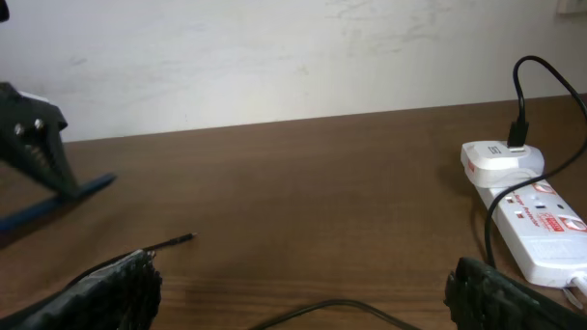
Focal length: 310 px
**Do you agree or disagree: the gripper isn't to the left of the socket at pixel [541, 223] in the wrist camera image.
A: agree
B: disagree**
B

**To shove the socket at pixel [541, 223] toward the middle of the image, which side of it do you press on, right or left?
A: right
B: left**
A

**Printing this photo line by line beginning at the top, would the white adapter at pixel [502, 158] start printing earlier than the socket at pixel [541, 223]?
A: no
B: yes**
B

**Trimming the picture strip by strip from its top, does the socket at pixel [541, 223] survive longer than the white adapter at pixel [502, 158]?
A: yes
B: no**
A

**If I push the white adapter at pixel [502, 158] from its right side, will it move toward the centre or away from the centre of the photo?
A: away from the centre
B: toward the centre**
B

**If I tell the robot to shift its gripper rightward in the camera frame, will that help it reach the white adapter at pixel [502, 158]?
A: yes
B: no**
A

